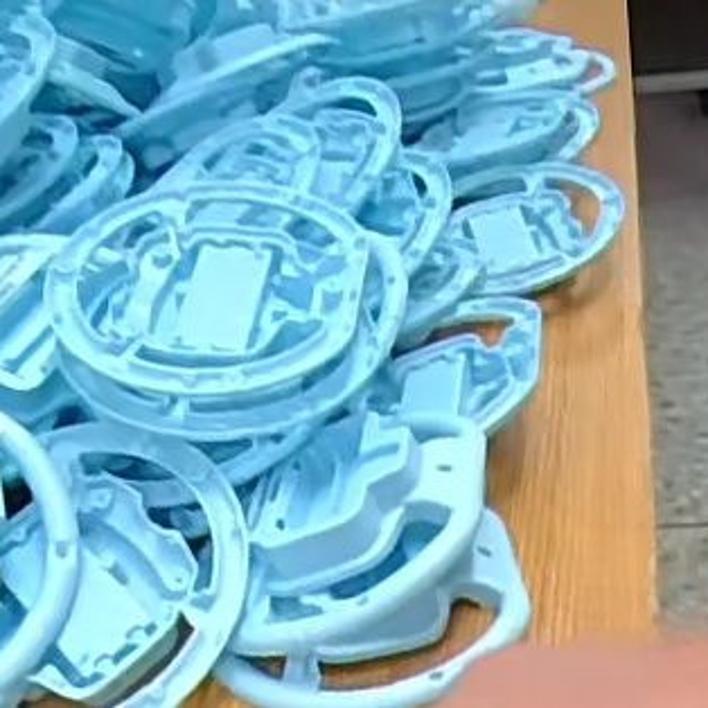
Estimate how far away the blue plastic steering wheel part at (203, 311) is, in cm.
43.0
